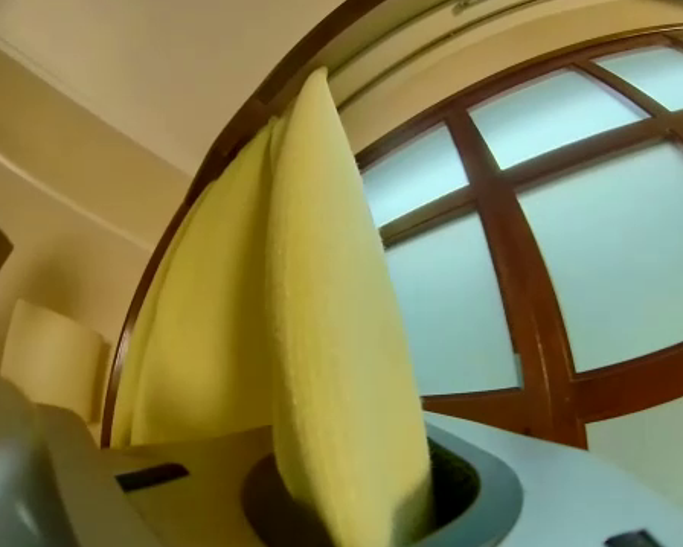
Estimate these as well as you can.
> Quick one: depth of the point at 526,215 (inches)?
Depth: 8.3 in.
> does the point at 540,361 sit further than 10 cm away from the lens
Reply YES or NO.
YES
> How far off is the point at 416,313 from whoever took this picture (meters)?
0.280 m from the camera.
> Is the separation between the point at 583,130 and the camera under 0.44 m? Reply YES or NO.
YES
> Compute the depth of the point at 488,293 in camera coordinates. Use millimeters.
The camera is 218 mm from the point at 488,293.
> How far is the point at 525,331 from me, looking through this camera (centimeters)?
16.7 cm, roughly.
